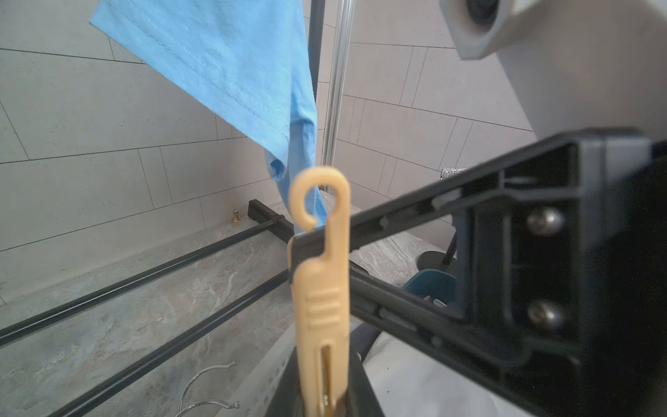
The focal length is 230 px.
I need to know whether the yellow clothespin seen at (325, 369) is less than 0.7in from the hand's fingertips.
no
